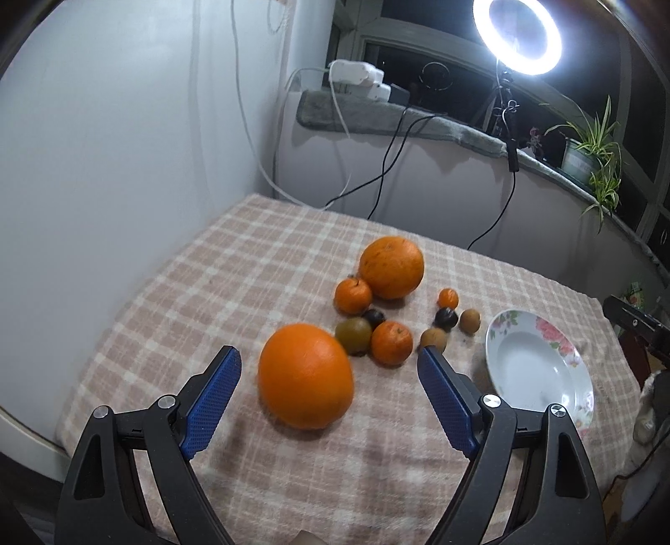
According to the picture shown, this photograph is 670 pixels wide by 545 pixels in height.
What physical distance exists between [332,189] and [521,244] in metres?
0.483

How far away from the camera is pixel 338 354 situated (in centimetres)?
16.3

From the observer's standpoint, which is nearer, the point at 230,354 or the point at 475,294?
the point at 230,354

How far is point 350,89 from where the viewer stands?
0.415 m

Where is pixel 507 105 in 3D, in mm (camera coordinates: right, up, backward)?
(399, 390, -375)

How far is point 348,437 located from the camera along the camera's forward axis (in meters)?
0.163

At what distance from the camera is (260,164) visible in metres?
0.467

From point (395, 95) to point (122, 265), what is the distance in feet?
1.772

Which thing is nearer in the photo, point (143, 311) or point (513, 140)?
point (143, 311)

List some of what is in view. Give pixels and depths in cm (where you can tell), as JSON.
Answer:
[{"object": "greenish fruit", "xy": [354, 334], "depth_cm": 21.5}, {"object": "white flowered plate", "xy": [540, 364], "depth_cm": 22.0}, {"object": "table", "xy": [209, 260], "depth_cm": 29.0}, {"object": "lit ring lamp", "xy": [517, 35]}, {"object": "big orange", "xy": [305, 375], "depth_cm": 14.2}, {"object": "potted plant", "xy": [586, 151]}]

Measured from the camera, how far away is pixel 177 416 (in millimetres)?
62

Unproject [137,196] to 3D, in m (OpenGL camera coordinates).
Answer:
(-0.200, 0.084, -0.201)

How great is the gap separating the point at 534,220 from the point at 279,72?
25.54 inches

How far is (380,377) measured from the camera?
0.677 feet

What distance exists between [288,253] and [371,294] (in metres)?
0.124

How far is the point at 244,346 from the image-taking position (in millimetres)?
211

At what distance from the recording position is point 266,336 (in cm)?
22.4

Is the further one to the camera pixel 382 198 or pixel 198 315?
pixel 382 198
